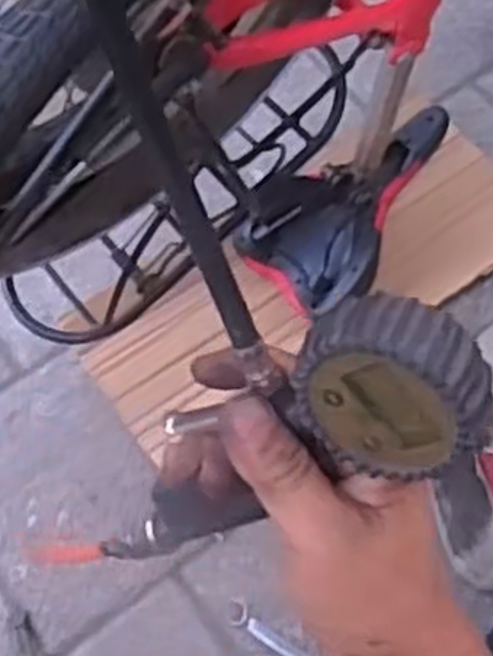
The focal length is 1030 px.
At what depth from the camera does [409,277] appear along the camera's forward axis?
1.080 metres

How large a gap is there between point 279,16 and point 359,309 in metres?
0.387

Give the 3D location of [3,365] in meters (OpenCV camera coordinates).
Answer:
(-0.252, 0.038, 1.067)

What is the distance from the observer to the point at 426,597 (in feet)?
1.356

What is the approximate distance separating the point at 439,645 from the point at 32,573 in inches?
24.49

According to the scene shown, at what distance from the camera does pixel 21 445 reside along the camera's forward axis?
102.0 cm

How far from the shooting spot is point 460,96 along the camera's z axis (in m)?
1.194

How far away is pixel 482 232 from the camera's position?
1.088 m

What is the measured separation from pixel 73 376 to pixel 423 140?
0.435m

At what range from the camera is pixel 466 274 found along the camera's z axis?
107.1 cm

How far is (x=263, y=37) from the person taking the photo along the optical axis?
69.8 cm

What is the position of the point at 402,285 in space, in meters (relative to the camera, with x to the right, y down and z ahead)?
(0.161, -0.046, 1.080)

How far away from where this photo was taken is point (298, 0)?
70.4 centimetres

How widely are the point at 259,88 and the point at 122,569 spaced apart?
476mm

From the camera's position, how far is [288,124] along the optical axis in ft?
2.439

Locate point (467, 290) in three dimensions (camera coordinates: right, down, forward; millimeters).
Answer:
(226, -41, 1068)

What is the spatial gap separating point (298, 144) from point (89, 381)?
0.395 m

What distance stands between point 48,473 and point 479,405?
2.259 ft
